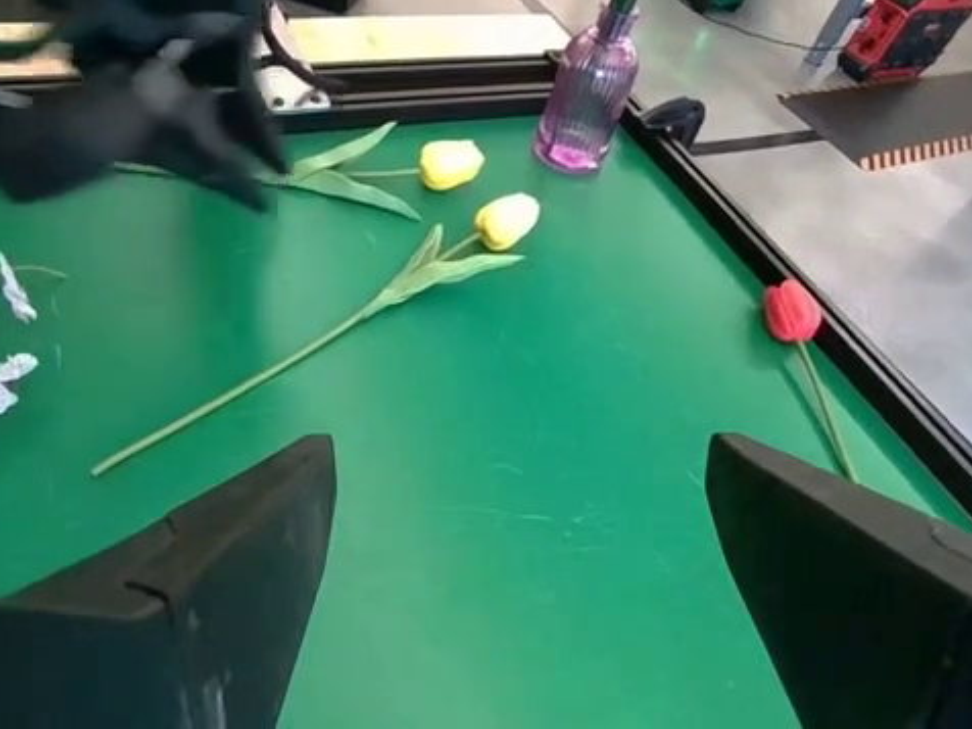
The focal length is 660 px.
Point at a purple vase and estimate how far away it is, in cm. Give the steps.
Location: (601, 58)
Opposite edges: (555, 75), (625, 99)
Apparent span = √((625 - 555)² + (99 - 75)²) = 74 px
True span ≈ 5.9 cm
Depth = focal length · true span / apparent span = 660 · 5.9 / 74 = 52.6 cm
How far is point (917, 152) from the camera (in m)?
2.623
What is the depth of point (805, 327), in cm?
47.7
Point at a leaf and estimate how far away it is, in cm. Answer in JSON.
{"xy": [356, 148], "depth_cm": 50.4}
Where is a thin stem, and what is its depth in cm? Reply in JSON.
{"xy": [828, 413], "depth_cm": 44.7}
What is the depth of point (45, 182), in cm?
26.0
